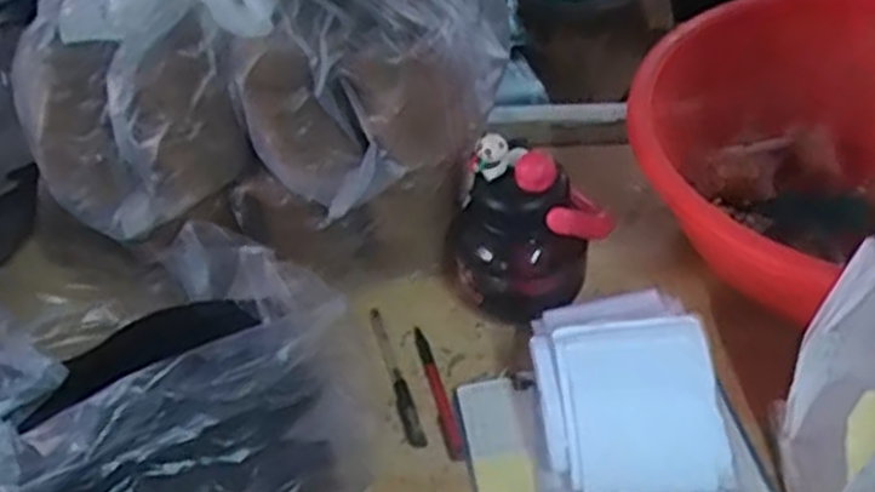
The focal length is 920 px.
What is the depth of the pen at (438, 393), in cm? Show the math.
Edges: (418, 327), (459, 460)
True size parallel to the image plane ≈ 11.3 cm
Size in the image = sqrt((459 - 418)^2 + (460 - 327)^2) = 139 px
Depth = focal length * true size / size in the image = 920 * 11.3 / 139 = 74.8 cm
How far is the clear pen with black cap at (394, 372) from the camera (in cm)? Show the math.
Edges: (373, 308), (419, 447)
True size parallel to the image plane ≈ 12.0 cm
Size in the image = sqrt((419 - 373)^2 + (447 - 308)^2) = 146 px
Depth = focal length * true size / size in the image = 920 * 12.0 / 146 = 75.6 cm
